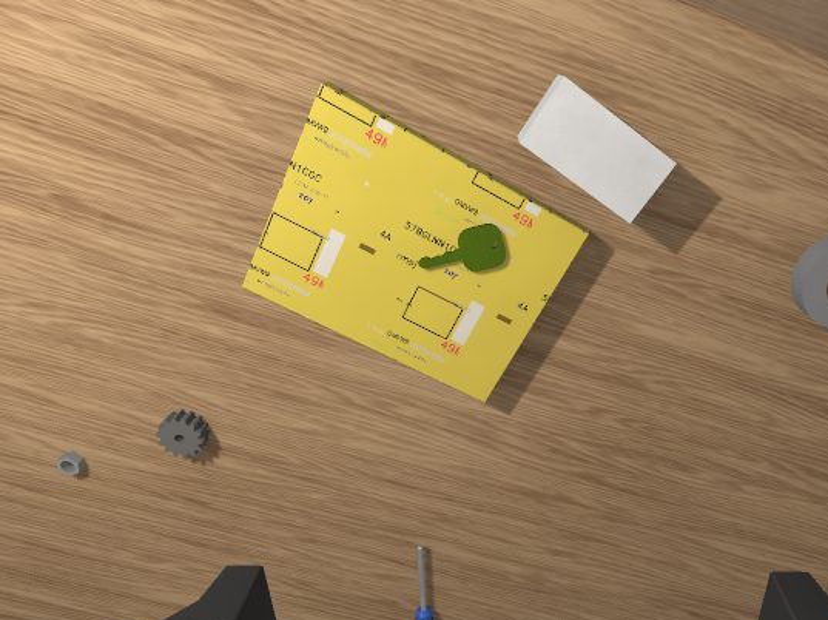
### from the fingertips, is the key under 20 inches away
yes

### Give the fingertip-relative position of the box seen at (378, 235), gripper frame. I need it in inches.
3.4 inches to the left / 0.1 inches up / 11.5 inches forward

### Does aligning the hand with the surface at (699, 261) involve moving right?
yes

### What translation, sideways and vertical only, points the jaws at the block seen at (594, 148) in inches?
1.8 inches to the right / 2.2 inches up

